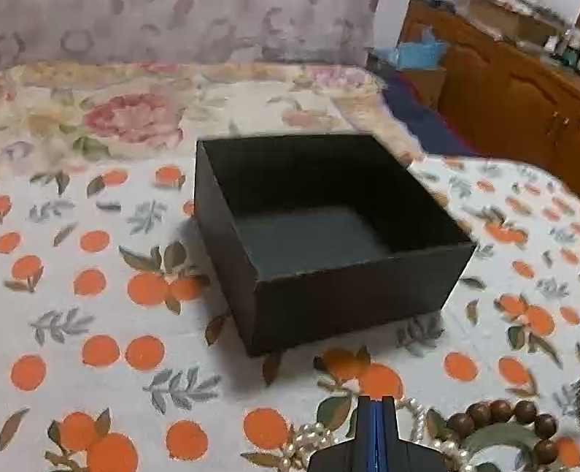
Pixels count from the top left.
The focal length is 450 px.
Find the depth of the spot at (498, 391). Use a full sentence.
The range from the camera to the spot at (498, 391) is 224 millimeters.
Judging by depth only, is the spot at (323, 427) nearer to the viewer than the spot at (287, 36)? Yes or no?
Yes
Which is farther from the spot the photo was taken from, the spot at (434, 440) or the spot at (542, 152)? Use a full sentence.
Of the spot at (434, 440) and the spot at (542, 152), the more distant from the viewpoint is the spot at (542, 152).
Tell me which of the spot at (525, 34) and the spot at (17, 161) is more distant from the lens. Use a full sentence.
Between the spot at (17, 161) and the spot at (525, 34), the one that lies farther from the camera is the spot at (525, 34).
